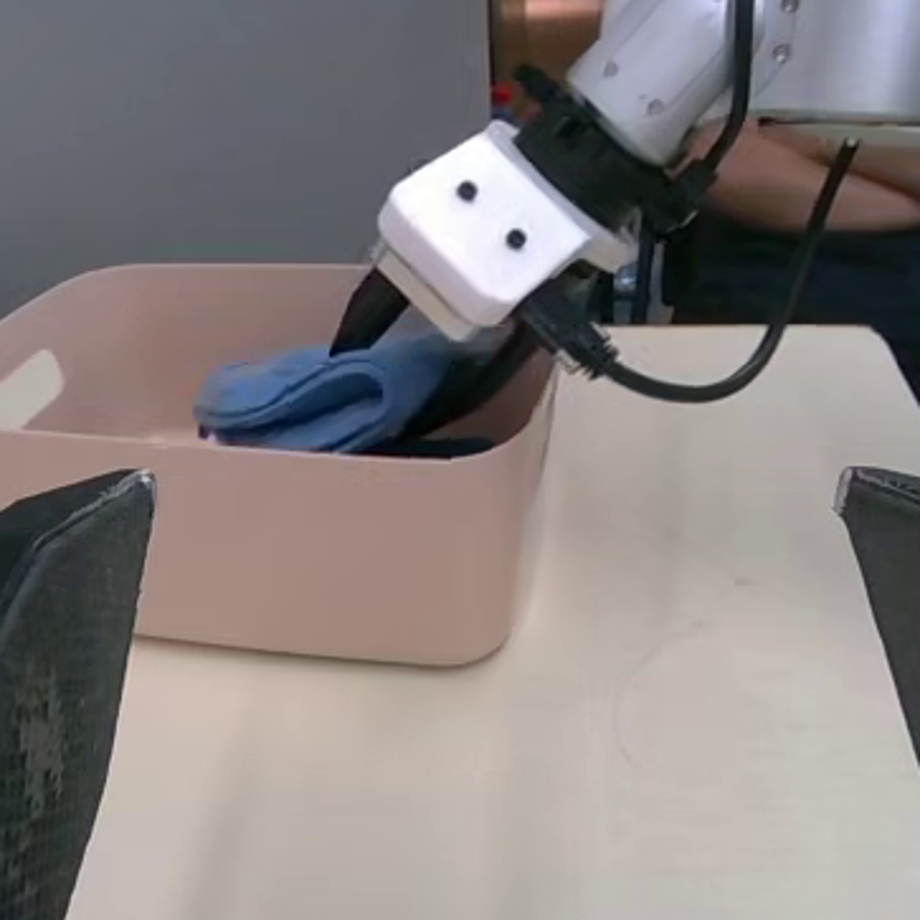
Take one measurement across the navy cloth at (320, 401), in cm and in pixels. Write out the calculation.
Actual size ≈ 9.2 cm
Opposite edges: (196, 417), (437, 387)
Size in pixels = √((437 − 196)² + (417 − 387)²) = 243 px
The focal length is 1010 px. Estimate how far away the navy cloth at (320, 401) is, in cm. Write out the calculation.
Depth = focal length × actual size / size in pixels = 1010 × 9.2 / 243 = 38.2 cm
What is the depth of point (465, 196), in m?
0.28
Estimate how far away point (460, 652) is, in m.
0.35
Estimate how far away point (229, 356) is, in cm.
48.6
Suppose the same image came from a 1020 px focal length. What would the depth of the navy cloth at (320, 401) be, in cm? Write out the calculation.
Depth = focal length × actual size / size in pixels = 1020 × 9.2 / 243 = 38.6 cm
